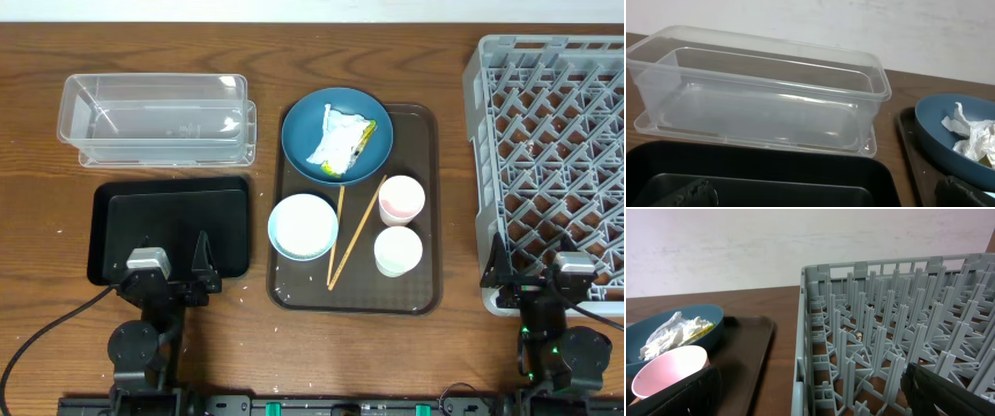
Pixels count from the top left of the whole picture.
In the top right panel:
For alignment with the black tray @ (752, 194), would you move the gripper left or right?
left
What is the forward (approach-axis) distance from the jaw tips to the tub @ (760, 86) (millimeters)?
194 millimeters
How far forward until the jaws are level with the wrapper @ (983, 141) (millimeters)?
207 millimeters
